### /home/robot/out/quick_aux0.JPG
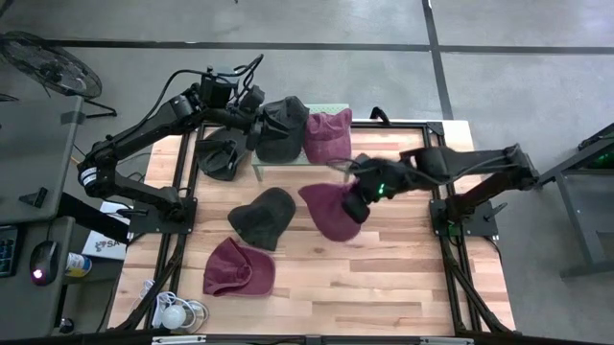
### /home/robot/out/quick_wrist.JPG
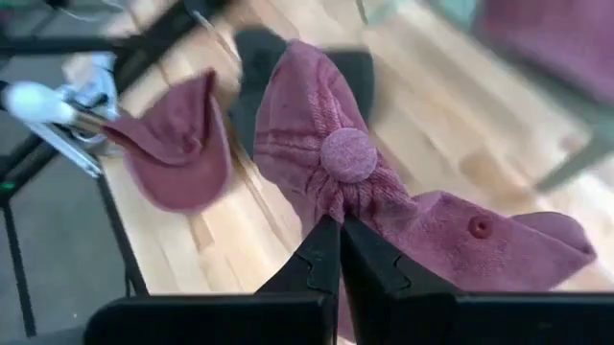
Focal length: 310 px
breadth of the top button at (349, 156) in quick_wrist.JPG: 2.2 centimetres.
